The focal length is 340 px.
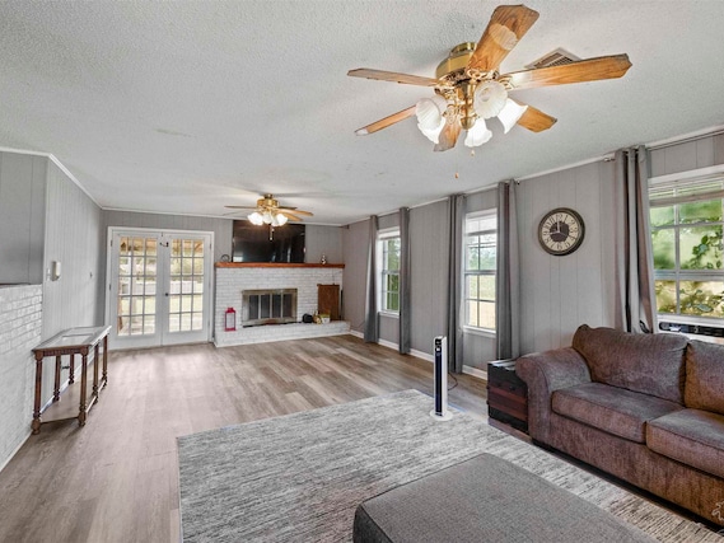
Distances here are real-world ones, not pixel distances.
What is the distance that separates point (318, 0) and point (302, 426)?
8.92 feet

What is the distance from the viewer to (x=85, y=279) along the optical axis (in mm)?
4902

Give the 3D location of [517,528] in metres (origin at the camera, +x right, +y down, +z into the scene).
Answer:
(0.55, 0.90, 1.16)

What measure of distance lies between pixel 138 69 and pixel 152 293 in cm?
518

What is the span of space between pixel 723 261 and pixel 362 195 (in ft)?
12.3

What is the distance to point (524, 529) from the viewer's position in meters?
1.15

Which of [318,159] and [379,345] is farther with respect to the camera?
[379,345]

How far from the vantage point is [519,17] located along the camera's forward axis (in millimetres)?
1104

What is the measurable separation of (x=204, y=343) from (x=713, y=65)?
7042 mm

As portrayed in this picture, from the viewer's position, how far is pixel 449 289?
4.62m

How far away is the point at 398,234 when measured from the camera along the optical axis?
603 centimetres

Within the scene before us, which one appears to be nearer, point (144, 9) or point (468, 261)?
point (144, 9)

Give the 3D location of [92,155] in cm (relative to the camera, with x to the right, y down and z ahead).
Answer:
(-251, -108, 328)

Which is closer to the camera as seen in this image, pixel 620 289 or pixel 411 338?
pixel 620 289

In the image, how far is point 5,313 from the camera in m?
2.48

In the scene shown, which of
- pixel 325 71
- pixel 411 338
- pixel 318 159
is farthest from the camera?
pixel 411 338

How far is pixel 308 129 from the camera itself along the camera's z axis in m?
2.56

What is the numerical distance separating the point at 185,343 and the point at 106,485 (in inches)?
173

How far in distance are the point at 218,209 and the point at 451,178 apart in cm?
398

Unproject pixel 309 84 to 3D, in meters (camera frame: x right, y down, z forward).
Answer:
(-0.29, -1.07, 1.95)

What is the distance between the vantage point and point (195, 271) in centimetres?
646

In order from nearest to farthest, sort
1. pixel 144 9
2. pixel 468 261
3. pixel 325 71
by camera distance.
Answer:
1. pixel 144 9
2. pixel 325 71
3. pixel 468 261

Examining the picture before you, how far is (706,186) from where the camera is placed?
2.54m
